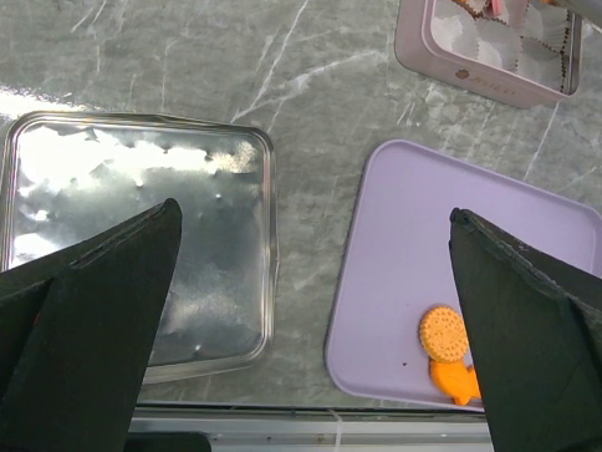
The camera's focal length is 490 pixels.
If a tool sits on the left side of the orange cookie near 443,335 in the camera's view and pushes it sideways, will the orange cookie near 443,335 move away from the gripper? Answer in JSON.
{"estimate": "yes"}
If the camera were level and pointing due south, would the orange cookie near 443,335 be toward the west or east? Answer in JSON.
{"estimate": "west"}
